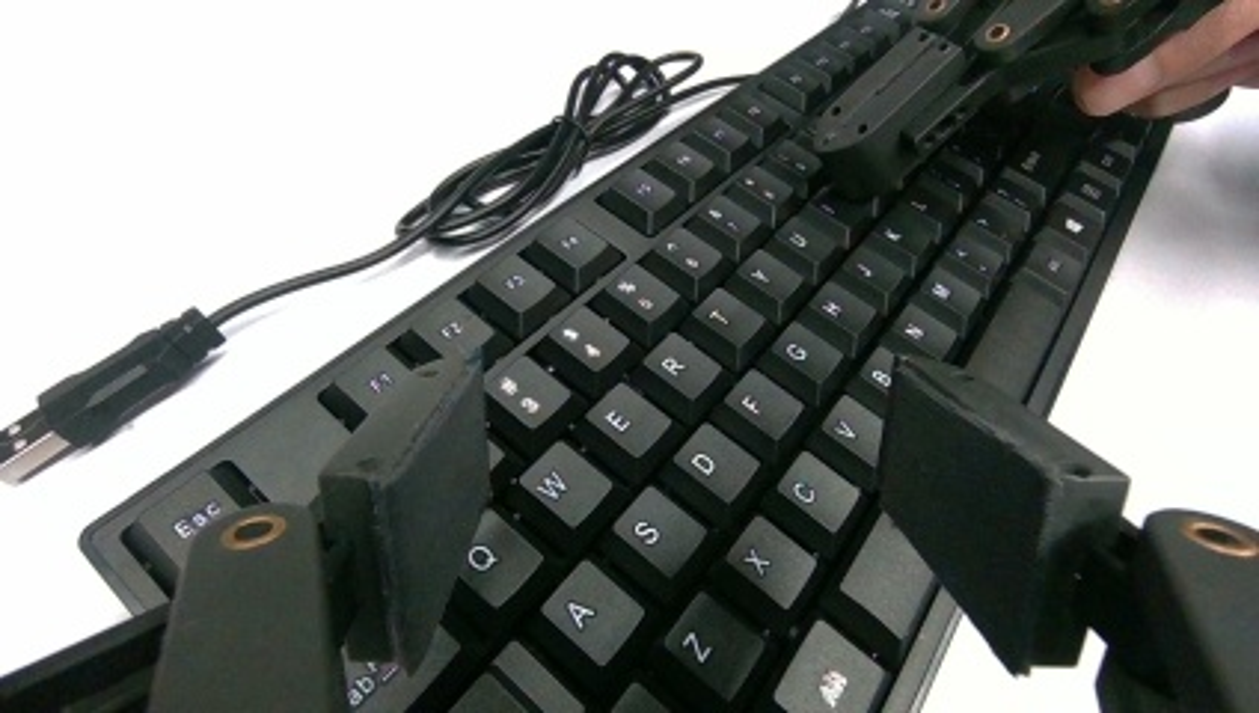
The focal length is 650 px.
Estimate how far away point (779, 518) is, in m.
0.126
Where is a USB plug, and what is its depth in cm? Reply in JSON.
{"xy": [102, 396], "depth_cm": 13.0}
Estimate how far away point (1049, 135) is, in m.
0.227
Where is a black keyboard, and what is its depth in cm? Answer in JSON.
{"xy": [696, 577], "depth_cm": 12.1}
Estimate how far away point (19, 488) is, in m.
0.127
